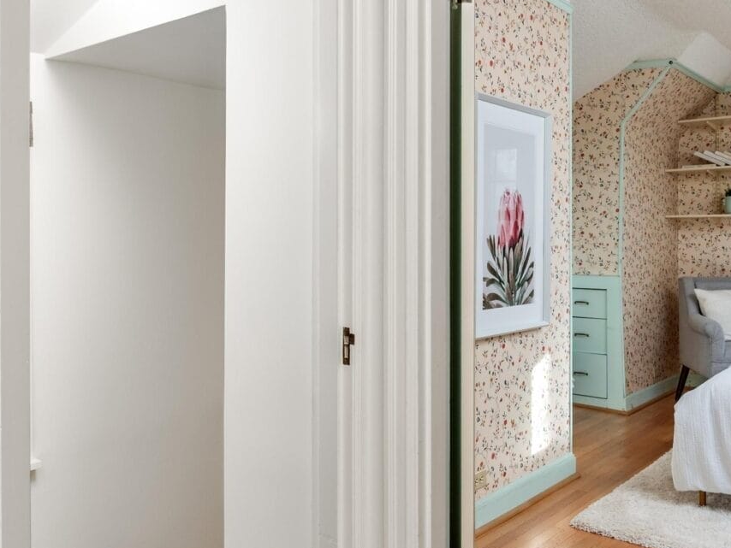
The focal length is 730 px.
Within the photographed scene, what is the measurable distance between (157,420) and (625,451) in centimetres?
273

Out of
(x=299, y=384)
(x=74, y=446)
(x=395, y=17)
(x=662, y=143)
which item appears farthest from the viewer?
(x=662, y=143)

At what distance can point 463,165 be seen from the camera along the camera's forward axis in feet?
5.08

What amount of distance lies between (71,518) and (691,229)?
5.28 m

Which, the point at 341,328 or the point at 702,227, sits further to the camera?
the point at 702,227

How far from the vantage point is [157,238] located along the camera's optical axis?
3.04 m

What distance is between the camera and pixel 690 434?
3.33 metres

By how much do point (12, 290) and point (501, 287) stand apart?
2.64m

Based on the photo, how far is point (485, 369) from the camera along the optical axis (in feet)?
10.5

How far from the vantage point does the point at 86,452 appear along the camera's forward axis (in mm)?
2850

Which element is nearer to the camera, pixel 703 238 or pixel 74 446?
pixel 74 446

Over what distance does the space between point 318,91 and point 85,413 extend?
186 cm

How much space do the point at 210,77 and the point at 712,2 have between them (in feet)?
10.00

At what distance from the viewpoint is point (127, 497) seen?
2.97m

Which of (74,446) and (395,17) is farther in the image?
(74,446)

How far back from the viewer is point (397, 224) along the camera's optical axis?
149cm

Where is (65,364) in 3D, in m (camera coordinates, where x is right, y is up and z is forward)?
(-1.15, -0.34, 2.80)

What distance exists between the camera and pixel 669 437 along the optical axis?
460 cm

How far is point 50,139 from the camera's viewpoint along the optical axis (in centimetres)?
274

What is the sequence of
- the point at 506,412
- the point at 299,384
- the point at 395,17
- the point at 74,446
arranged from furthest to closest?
the point at 506,412 > the point at 74,446 > the point at 299,384 > the point at 395,17

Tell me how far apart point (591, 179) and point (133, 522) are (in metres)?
3.90

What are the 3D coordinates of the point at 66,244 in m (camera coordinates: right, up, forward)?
(-1.15, 0.12, 2.78)

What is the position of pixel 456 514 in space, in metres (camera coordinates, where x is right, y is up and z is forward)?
(0.20, -0.52, 1.61)
